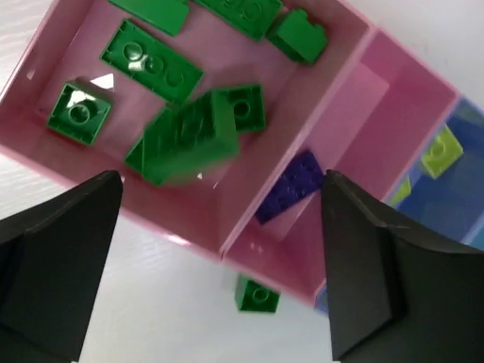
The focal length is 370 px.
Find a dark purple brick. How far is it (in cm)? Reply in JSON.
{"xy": [293, 184], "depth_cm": 28.4}
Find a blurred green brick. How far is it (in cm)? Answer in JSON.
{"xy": [185, 137], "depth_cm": 23.4}
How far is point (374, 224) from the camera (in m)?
0.09
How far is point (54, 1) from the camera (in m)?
0.18
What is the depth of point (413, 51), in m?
0.29
